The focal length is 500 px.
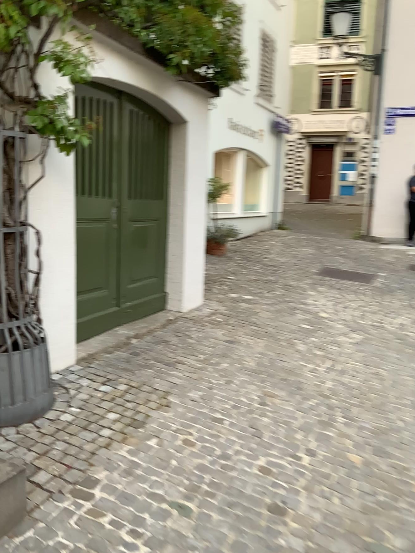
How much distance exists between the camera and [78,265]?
366 cm

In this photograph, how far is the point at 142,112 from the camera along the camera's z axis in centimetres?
422

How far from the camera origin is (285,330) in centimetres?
467

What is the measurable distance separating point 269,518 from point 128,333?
228cm

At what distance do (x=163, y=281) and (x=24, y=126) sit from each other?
94.5 inches

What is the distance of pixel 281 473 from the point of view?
2.41 metres

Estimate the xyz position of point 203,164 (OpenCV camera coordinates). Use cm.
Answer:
(-4, -109, 487)

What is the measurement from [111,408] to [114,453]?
0.44 m

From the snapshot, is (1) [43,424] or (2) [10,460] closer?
(2) [10,460]

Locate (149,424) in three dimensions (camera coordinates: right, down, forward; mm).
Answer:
(-316, 807, 2717)

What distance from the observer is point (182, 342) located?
4.08m

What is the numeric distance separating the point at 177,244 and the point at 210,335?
100 centimetres

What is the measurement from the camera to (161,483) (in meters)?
2.24

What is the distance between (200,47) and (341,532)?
3363mm

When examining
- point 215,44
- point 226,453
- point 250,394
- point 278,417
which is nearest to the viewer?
point 226,453

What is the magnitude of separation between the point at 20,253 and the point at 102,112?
5.05 ft

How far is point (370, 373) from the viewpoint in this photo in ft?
12.7

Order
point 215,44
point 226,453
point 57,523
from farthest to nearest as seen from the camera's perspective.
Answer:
1. point 215,44
2. point 226,453
3. point 57,523

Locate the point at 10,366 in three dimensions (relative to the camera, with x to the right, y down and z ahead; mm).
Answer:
(-1006, 459, 2554)

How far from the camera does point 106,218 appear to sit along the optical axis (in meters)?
3.94

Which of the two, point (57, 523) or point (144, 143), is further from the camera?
point (144, 143)

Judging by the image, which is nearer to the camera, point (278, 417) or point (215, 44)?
point (278, 417)

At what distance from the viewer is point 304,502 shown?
2.23m
